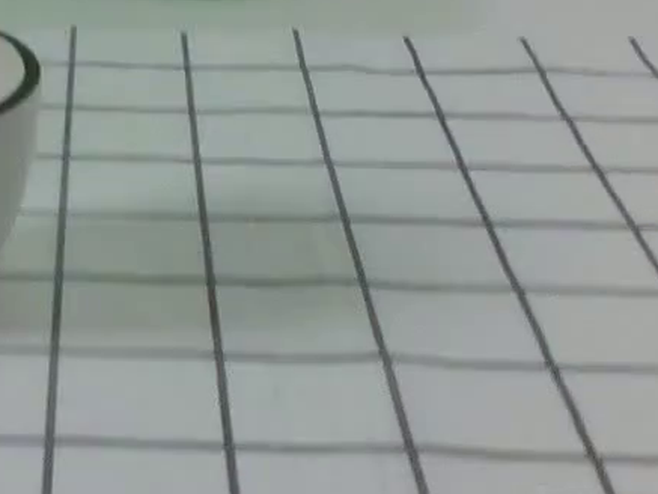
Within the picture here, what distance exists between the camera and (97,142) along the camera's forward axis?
49.6 centimetres

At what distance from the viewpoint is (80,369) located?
382mm

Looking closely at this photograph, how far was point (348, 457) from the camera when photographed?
0.36 metres

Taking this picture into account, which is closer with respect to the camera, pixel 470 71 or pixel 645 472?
pixel 645 472

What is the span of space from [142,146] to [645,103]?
7.97 inches

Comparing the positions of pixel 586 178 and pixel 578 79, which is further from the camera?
pixel 578 79

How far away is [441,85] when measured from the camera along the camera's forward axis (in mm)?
563

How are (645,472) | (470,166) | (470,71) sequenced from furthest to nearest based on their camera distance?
(470,71)
(470,166)
(645,472)

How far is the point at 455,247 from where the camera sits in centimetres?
45.9

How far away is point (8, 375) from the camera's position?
14.77 inches

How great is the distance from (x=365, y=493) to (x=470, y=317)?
0.297 feet

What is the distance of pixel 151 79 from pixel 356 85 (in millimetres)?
82

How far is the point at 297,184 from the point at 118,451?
15.6cm

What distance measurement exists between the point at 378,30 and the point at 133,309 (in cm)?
24.1

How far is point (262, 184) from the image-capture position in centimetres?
48.2

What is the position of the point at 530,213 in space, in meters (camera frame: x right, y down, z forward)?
(0.067, -0.012, 0.483)

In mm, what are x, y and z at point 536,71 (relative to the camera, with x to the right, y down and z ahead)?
(84, -72, 583)

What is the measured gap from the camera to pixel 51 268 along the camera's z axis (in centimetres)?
42.3

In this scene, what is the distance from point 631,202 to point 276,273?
136mm

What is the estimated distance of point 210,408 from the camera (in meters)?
0.37

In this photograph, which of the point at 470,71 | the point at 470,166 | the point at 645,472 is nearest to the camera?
the point at 645,472

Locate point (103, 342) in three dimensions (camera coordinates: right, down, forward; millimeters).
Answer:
(-65, 28, 393)

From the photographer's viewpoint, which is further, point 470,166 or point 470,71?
point 470,71
